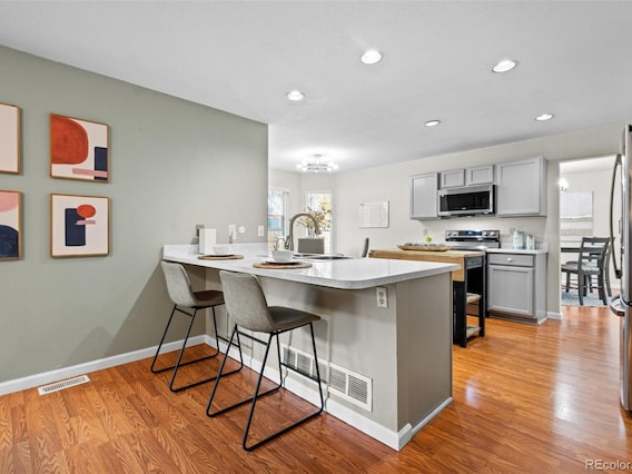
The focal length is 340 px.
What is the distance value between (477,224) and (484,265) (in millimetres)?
1184

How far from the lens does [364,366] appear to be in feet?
6.40

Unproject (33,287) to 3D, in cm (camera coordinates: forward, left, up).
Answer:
(240, 207, -37)

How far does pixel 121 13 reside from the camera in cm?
197

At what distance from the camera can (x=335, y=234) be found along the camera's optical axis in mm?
7334

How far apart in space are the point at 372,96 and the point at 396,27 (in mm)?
1069

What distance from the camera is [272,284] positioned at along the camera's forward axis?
8.58ft

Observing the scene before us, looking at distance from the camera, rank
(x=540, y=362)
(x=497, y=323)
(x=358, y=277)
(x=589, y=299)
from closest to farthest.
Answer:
(x=358, y=277)
(x=540, y=362)
(x=497, y=323)
(x=589, y=299)

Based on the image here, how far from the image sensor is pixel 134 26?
6.85 feet

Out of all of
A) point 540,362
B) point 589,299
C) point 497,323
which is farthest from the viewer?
point 589,299

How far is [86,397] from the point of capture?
227cm

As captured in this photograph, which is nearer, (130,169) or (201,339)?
(130,169)

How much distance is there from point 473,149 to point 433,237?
149cm

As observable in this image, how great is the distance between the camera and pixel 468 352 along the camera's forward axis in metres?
3.28

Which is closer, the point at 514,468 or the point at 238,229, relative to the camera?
the point at 514,468

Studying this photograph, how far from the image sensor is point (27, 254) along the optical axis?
2.36m

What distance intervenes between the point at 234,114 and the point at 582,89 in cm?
327

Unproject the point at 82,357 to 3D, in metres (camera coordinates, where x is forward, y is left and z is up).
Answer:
(2.63, 1.86, -0.96)

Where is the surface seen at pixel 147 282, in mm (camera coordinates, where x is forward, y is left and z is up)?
(2995, 1520, -405)

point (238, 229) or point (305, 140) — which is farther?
point (305, 140)

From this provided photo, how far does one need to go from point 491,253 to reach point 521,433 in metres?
3.07

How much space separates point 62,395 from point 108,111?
2.20 meters

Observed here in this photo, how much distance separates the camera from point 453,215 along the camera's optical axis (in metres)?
5.25
